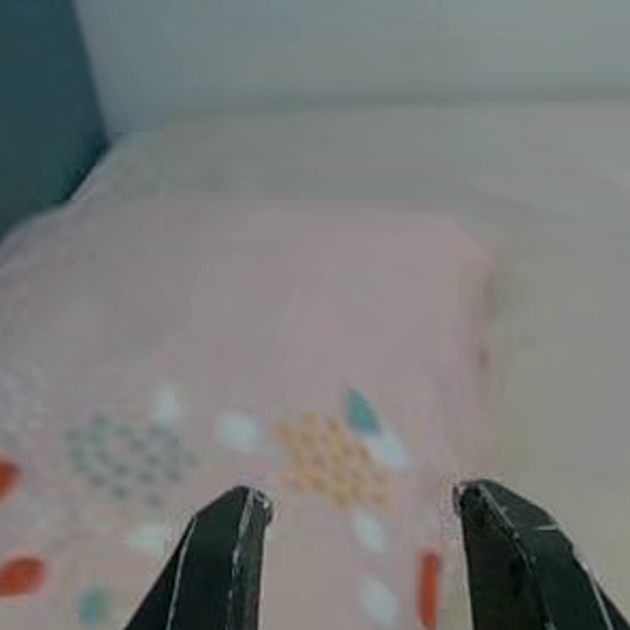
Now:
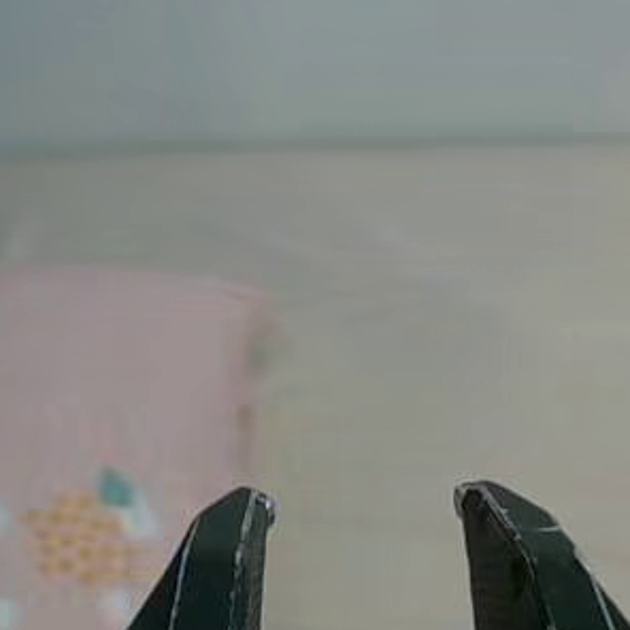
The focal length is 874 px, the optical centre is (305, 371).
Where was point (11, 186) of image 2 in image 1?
[234, 136]
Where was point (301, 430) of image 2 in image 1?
[538, 378]
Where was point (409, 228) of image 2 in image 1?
out of view
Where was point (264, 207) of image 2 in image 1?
[491, 155]
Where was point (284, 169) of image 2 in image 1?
[510, 118]
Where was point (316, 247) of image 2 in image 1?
[548, 196]
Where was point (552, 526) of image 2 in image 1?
on the gripper
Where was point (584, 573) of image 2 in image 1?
on the gripper
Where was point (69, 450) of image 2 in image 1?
[314, 372]
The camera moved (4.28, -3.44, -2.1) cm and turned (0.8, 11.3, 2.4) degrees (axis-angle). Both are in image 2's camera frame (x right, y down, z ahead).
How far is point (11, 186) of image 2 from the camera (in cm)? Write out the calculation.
Match in image 1: (234, 136)
Lens distortion: small
Corrected for the turn = (234, 136) rotated by (-0.8, -11.3, -2.4) degrees = (46, 147)
Shift in y = 147 - 186 = -39 px
Pixels from centre = 147 - 371 = -224 px
Depth = (focal length * move down - pixels from centre * move ahead) / shift = (874 * (-3.44) - (-224) * (-2.1)) / (-39) = (-3006.56 - 470.4) / (-39) = -3476.96 / (-39) = 89.2 cm
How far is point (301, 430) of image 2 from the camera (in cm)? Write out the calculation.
Match in image 1: (538, 378)
Lens distortion: small
Corrected for the turn = (538, 378) rotated by (-0.8, -11.3, -2.4) degrees = (361, 384)
Shift in x = 361 - 301 = 60 px
Pixels from centre = 361 - 305 = 56 px
Depth = (focal length * move right - pixels from centre * move ahead) / shift = (874 * 4.28 - 56 * (-2.1)) / 60 = (3740.72 - (-117.6)) / 60 = 3858.32 / 60 = 64.3 cm
